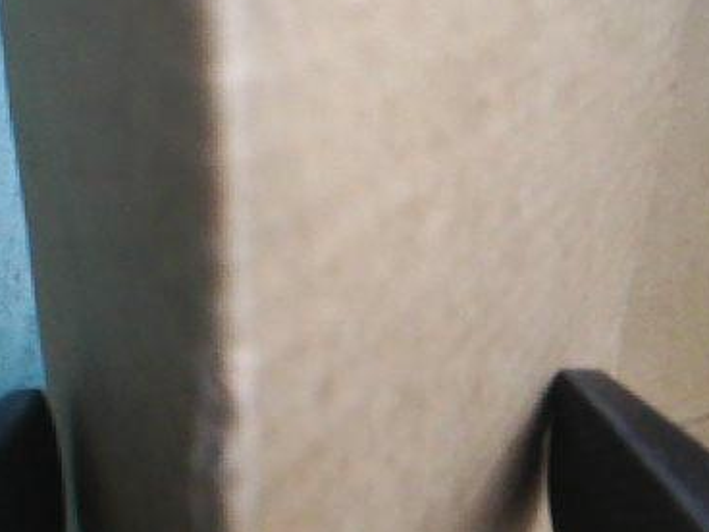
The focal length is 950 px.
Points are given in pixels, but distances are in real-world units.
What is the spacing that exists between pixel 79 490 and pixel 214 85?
0.235ft

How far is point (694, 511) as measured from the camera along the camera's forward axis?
0.087 metres

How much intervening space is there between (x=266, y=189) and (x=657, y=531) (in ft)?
0.175

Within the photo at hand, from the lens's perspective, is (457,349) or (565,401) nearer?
(457,349)

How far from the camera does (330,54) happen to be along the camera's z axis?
64 mm

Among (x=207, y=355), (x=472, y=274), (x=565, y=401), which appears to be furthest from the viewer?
(x=565, y=401)

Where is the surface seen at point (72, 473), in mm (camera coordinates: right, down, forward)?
(-34, 25, 116)

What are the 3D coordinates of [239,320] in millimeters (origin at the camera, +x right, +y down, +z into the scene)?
(-8, 4, 67)

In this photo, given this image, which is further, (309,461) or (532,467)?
(532,467)

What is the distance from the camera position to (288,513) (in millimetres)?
78

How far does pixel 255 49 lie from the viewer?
6.0 centimetres

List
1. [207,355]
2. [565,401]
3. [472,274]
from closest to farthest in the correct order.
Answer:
[207,355] → [472,274] → [565,401]

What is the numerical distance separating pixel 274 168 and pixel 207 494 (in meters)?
0.027

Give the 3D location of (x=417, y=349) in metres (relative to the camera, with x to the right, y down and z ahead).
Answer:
(0.006, 0.008, 0.087)

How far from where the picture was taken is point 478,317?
9.6 cm

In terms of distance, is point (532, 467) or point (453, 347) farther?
point (532, 467)

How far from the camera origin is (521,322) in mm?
107

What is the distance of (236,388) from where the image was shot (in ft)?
0.226

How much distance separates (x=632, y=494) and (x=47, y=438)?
0.212ft

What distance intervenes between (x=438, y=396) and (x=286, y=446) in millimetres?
24

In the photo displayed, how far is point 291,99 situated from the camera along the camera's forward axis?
0.063 meters

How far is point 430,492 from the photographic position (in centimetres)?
10.0
